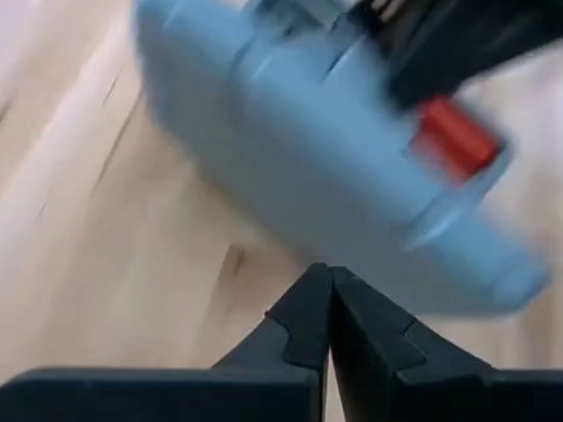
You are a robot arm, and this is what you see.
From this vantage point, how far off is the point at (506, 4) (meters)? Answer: 0.167 m.
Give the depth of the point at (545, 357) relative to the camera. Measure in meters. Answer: 0.315 m.
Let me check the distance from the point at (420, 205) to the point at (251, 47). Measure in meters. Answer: 0.084 m.
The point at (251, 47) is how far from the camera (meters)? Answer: 0.153 m.
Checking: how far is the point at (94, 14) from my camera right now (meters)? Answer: 0.296 m.
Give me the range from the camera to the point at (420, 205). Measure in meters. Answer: 0.153 m.
